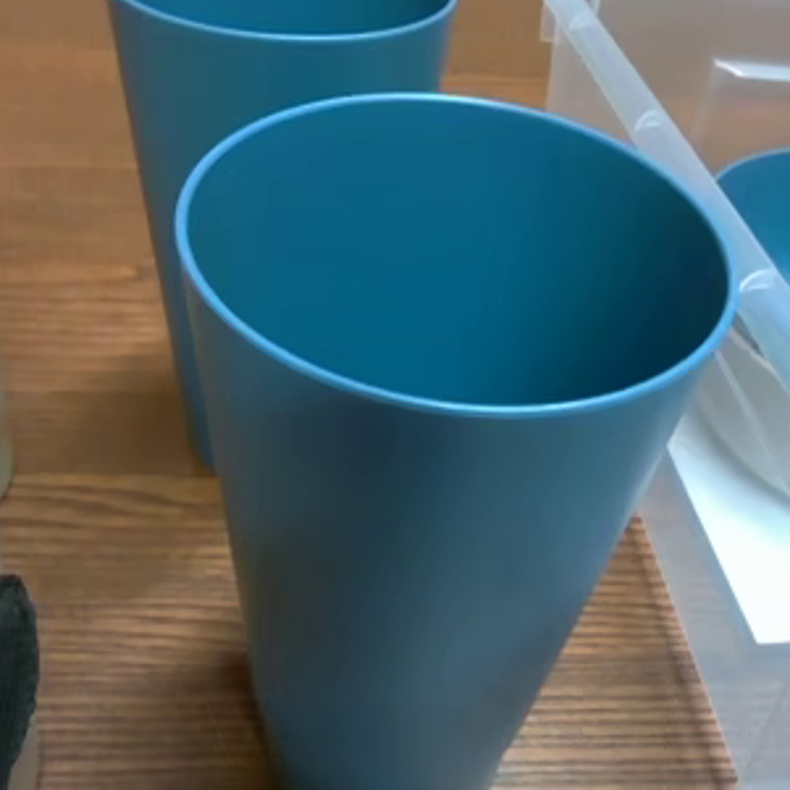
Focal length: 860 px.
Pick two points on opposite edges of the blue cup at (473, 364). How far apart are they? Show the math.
Real size ~ 12.9 cm
Opposite edges: (426, 96), (532, 701)
Apparent size = sqrt((532 - 426)**2 + (701 - 96)**2) = 614 px
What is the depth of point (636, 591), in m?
0.28
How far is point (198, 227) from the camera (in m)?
0.14
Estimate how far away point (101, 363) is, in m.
0.33
